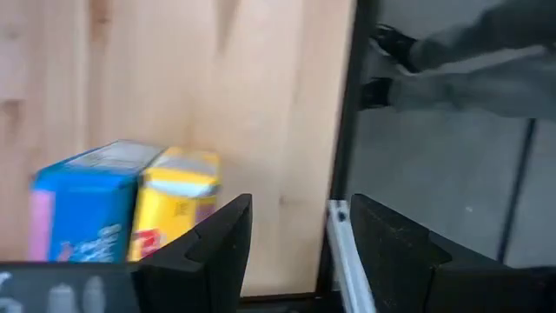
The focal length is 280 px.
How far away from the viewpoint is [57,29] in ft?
0.724

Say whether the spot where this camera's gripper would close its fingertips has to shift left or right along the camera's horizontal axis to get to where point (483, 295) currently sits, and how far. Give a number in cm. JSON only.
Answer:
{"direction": "right", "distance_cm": 2.4}

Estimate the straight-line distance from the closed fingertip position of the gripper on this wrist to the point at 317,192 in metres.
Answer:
0.204

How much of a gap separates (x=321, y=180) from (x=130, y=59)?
216 millimetres

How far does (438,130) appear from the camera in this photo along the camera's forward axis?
4.279 ft

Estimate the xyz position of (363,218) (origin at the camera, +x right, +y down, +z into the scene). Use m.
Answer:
(0.028, 0.020, 0.093)

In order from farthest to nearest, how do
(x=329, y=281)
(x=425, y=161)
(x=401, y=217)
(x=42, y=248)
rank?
(x=425, y=161) > (x=329, y=281) > (x=42, y=248) > (x=401, y=217)

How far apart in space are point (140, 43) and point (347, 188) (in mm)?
249

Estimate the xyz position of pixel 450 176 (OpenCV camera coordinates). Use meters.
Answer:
(0.842, 0.084, 1.378)

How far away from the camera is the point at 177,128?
258mm

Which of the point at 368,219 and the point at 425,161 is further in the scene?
the point at 425,161

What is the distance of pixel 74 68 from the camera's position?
22.8 centimetres

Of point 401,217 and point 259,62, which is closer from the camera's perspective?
point 401,217

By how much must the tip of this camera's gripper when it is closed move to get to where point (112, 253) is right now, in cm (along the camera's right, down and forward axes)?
(-9.5, 2.9, 3.2)

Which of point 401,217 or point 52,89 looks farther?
point 52,89

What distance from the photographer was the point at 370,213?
0.088m

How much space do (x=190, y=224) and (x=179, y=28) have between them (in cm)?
18.3

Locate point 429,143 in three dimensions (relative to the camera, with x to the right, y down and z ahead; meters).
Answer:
(0.700, -0.074, 1.308)

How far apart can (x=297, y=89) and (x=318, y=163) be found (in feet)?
0.267

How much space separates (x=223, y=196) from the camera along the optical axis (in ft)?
0.923

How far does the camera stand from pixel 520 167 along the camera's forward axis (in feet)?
4.887

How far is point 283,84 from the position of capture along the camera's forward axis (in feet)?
0.916

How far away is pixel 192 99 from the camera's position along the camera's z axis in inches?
10.15

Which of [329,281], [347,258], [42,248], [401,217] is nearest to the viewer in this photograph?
[401,217]

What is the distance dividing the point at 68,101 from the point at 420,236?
273 millimetres

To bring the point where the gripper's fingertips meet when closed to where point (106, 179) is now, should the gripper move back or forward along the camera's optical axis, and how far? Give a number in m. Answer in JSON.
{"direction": "forward", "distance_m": 0.031}

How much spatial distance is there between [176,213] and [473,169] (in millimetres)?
1629
